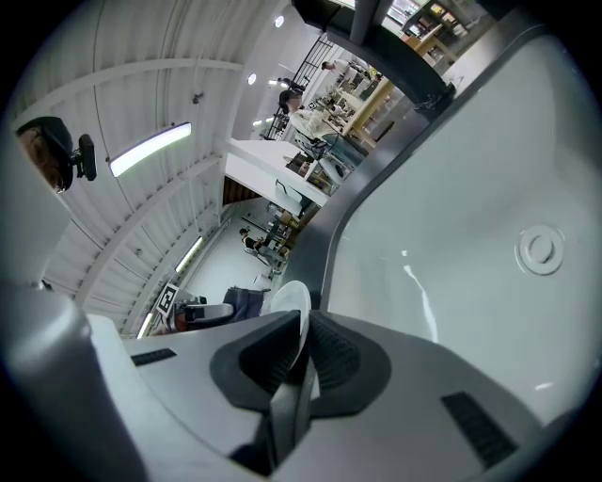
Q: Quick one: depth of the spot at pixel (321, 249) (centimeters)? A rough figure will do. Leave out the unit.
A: 18
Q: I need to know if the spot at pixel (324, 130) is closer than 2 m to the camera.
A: yes
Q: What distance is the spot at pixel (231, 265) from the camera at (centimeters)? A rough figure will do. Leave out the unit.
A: 433
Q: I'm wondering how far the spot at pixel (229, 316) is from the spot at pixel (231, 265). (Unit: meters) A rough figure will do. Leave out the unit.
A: 4.70
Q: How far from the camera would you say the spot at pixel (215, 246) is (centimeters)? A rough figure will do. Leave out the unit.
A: 431
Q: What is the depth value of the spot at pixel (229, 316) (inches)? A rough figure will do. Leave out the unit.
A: 9
